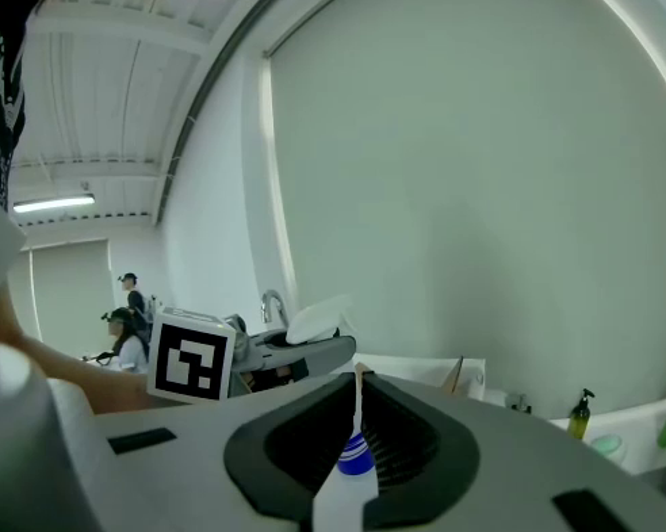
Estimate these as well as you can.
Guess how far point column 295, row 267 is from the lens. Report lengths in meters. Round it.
0.97 meters.

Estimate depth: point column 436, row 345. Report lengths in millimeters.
580 millimeters.

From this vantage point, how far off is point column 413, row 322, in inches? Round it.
25 inches.

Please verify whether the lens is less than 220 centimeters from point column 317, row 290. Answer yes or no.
Yes.

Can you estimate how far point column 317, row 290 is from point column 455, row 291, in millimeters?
566 millimeters.

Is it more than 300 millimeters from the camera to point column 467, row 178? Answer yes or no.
Yes.

